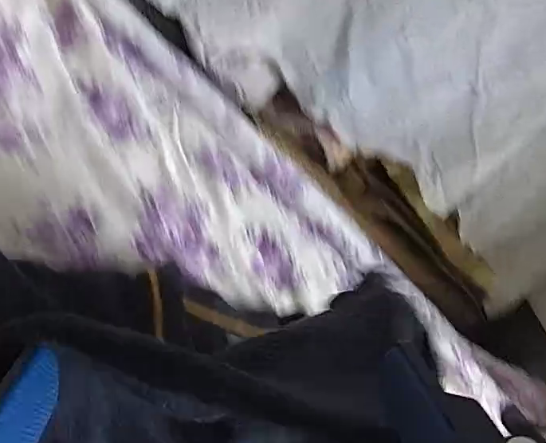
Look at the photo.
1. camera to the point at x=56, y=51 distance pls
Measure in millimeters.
264
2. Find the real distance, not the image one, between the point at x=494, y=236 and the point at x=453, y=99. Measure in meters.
0.295
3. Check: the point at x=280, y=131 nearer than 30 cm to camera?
no
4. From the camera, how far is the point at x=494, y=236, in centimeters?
75.4
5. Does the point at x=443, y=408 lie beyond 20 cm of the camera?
no
